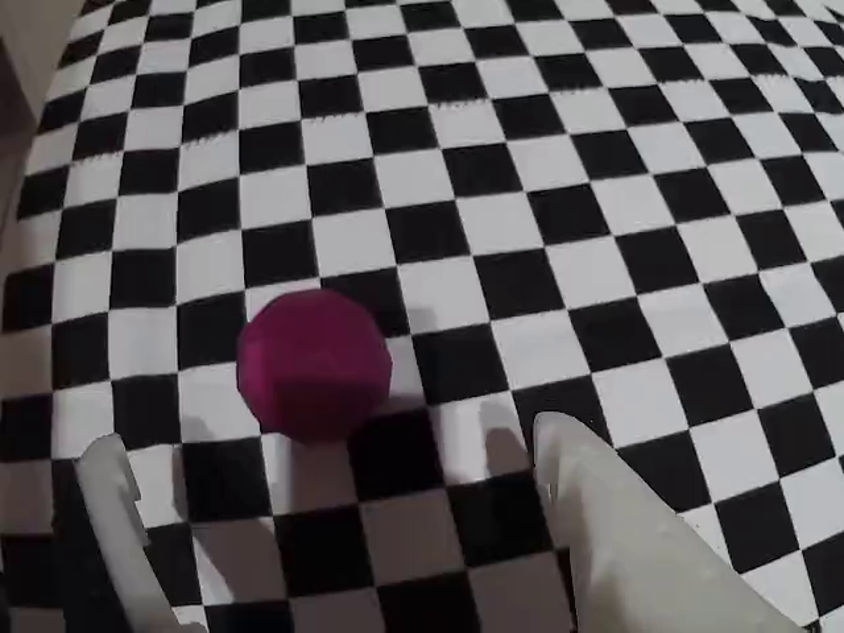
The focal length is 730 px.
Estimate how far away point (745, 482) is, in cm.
16.4
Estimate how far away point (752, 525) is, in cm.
15.8
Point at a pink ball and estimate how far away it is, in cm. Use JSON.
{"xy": [314, 363], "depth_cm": 14.3}
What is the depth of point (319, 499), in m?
0.158
